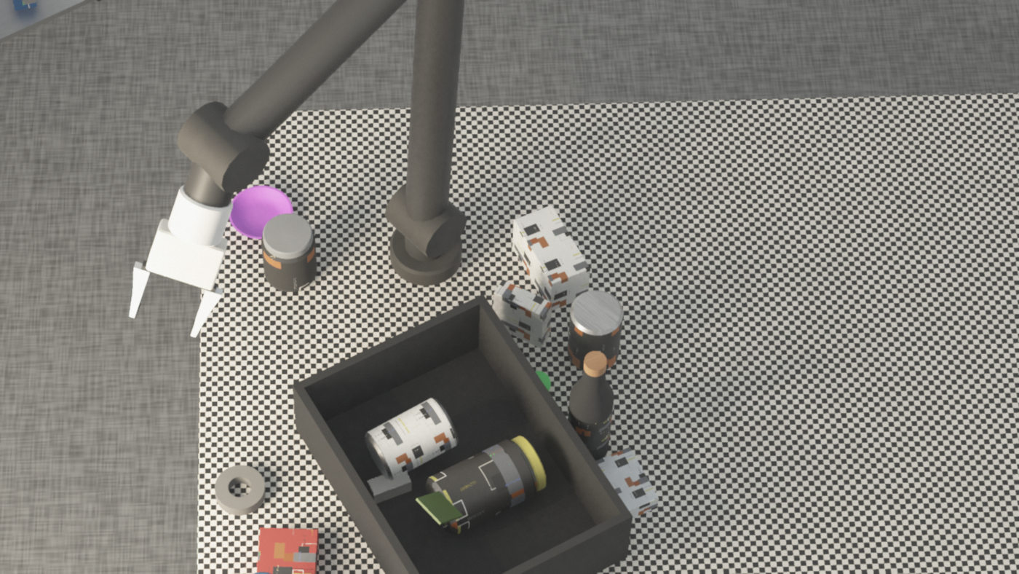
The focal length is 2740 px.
Query: If you measured the box seen at (550, 257) with a tape, what would you get along its longest side? (in m)
Result: 0.14 m.
Query: Measure the width of the jar seen at (490, 482) from the image. (in m)
Result: 0.09 m.
Query: How long is the can seen at (411, 438) in actual size? (in m)
Result: 0.12 m.
Query: What does the can seen at (411, 438) measure across? (in m)
Result: 0.07 m.
Query: The jar seen at (490, 482) length? (in m)
Result: 0.14 m.
Query: How far is the can seen at (411, 438) away from the jar seen at (490, 482)? (in m)
Result: 0.12 m.
Query: Estimate depth: the box seen at (550, 257). (in m)
Result: 3.91 m.
